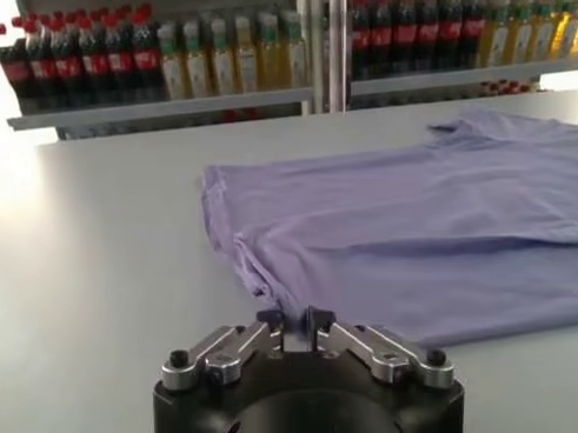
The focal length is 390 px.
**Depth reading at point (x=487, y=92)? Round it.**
145 centimeters

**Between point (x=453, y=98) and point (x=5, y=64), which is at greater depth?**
point (x=453, y=98)

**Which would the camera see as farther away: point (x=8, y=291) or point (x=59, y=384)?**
point (x=8, y=291)

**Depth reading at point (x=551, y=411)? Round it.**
21 centimeters

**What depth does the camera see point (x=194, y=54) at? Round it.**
108 centimeters

